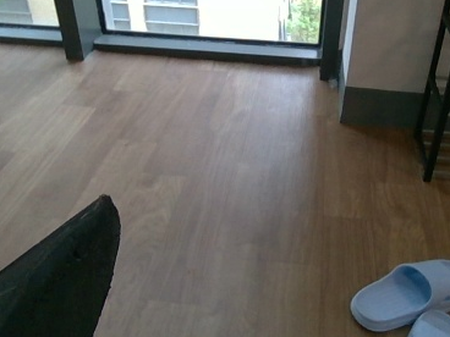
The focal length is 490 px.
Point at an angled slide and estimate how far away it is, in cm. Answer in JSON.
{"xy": [417, 287], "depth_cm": 74.3}
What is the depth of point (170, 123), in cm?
116.9
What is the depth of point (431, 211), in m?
0.908
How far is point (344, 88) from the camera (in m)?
1.164
